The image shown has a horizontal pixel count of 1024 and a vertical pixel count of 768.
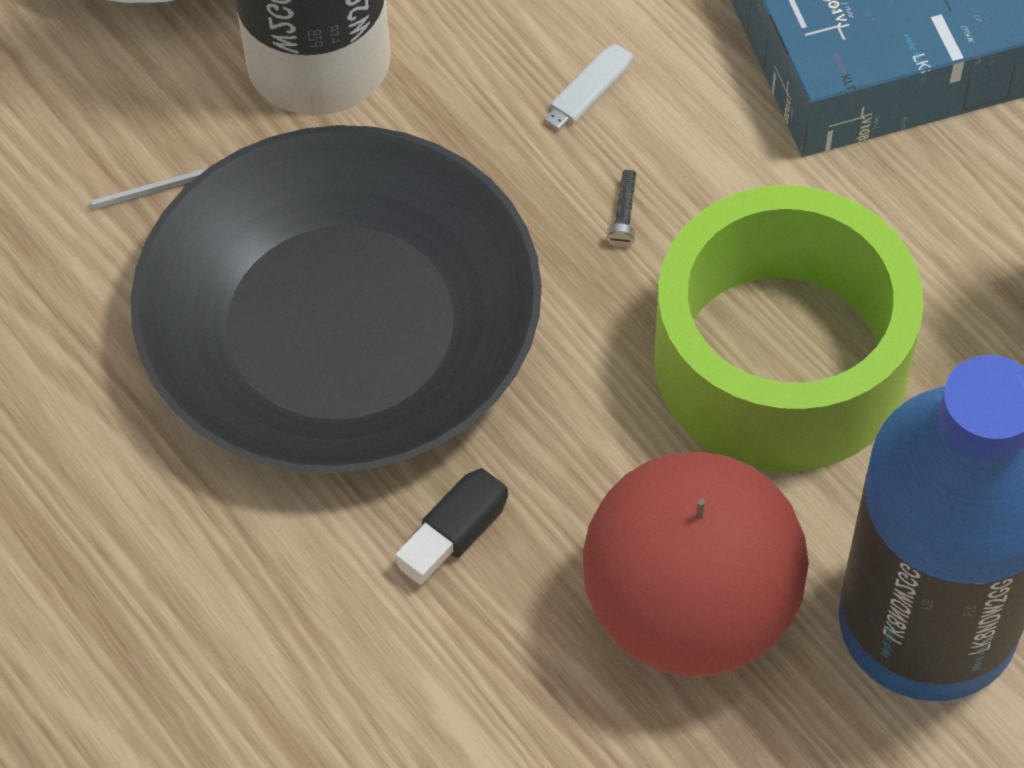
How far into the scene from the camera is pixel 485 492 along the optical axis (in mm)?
949

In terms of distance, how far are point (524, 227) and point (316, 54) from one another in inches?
4.37

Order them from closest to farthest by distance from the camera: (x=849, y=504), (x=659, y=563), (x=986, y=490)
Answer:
(x=986, y=490)
(x=659, y=563)
(x=849, y=504)

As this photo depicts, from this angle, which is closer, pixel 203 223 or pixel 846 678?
pixel 846 678

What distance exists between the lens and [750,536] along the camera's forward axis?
2.871 ft

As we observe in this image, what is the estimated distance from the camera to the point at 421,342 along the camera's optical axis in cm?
99.4

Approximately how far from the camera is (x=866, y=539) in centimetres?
86.1

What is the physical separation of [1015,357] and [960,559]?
187mm

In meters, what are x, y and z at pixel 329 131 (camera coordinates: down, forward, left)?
(-0.100, 1.020, 0.072)

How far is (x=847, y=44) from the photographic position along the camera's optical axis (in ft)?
3.347

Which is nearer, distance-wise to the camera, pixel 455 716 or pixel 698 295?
pixel 455 716

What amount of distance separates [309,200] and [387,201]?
1.22 inches

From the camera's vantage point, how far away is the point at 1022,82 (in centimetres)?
104.2

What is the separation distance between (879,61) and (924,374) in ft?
0.418

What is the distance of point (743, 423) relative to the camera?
0.942 m

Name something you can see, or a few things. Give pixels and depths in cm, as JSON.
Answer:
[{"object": "bolt", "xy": [623, 215], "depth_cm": 101.7}]

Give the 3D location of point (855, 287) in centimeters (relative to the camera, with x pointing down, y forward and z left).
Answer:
(-3.7, 99.2, -13.2)

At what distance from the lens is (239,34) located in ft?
3.531
